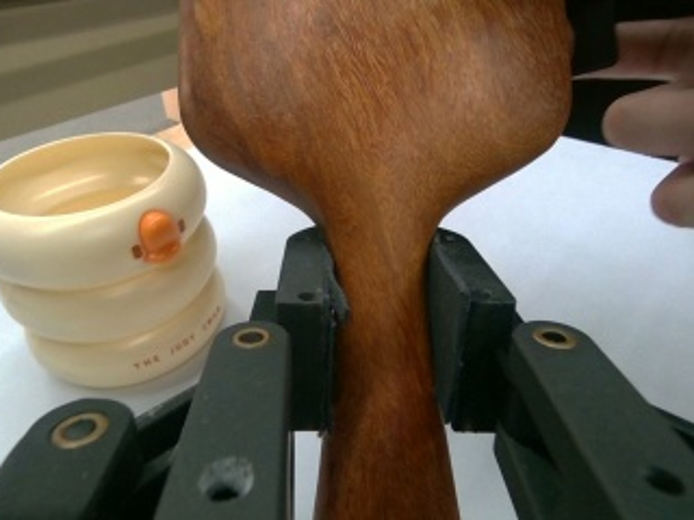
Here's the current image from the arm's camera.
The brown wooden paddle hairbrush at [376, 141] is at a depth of 8.3 centimeters.
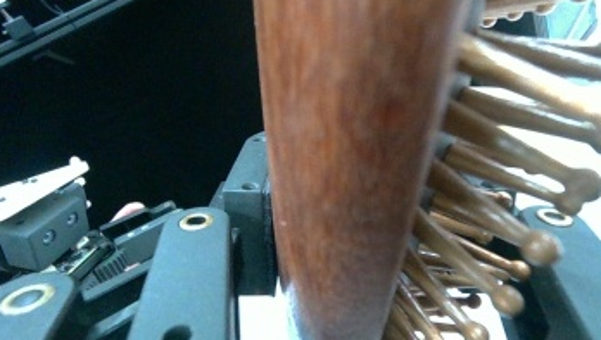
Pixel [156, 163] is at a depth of 119.9 centimeters.
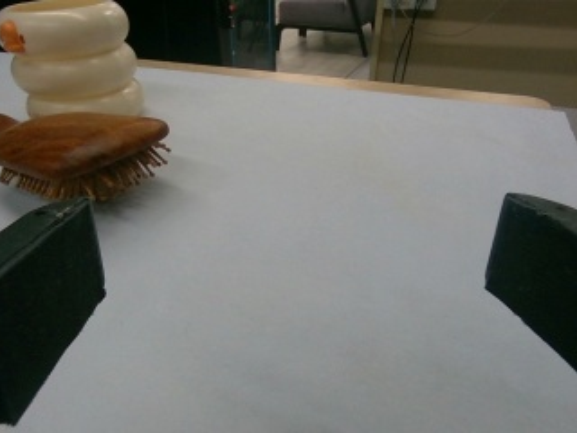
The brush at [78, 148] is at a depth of 21.3 centimeters.
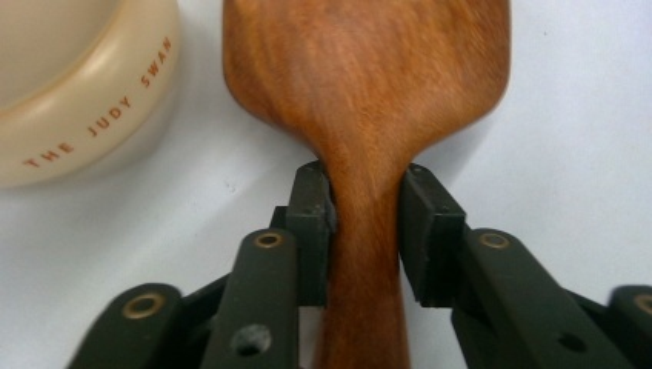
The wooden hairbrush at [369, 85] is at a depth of 8.0 centimeters.
